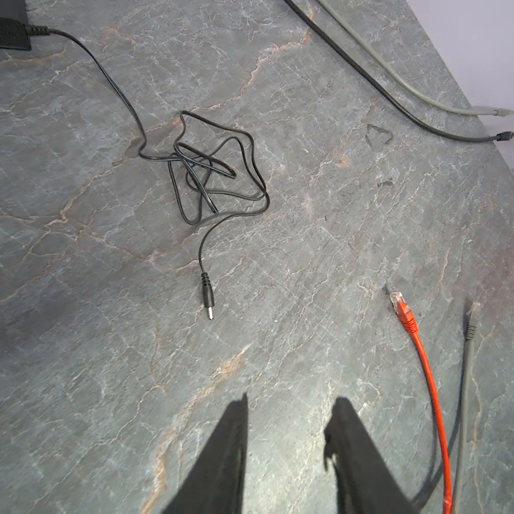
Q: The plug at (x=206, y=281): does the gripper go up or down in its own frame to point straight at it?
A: down
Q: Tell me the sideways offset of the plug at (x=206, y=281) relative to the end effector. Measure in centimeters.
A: 6.0 centimeters to the left
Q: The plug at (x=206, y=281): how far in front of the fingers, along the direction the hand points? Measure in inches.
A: approximately 5.4 inches
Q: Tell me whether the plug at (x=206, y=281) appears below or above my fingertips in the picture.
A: above
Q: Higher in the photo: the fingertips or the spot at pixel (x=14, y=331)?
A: the spot at pixel (x=14, y=331)
